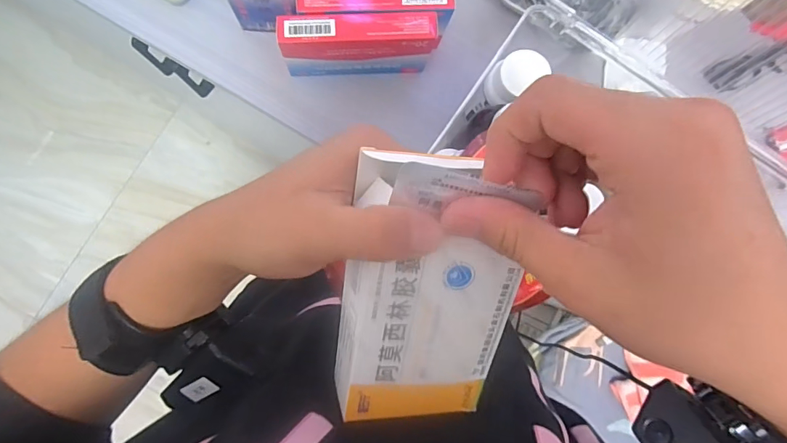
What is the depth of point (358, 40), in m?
0.41
